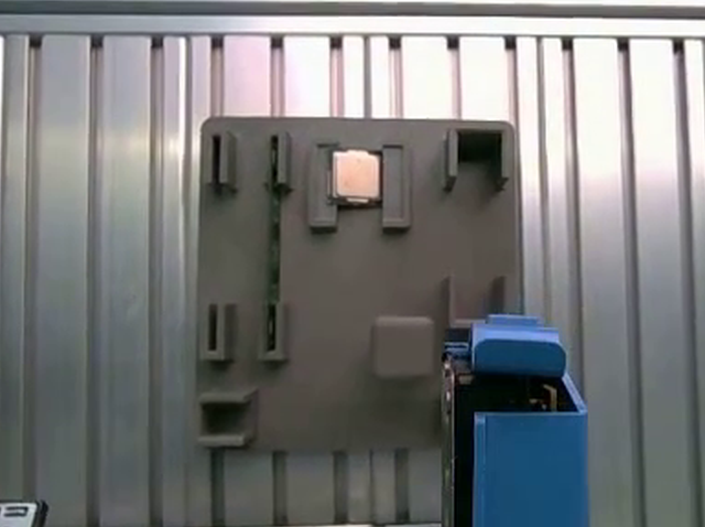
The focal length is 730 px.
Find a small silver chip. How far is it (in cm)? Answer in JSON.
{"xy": [356, 180], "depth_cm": 46.6}
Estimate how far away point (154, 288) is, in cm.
47.0
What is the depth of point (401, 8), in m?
0.494
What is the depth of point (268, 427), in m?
0.462
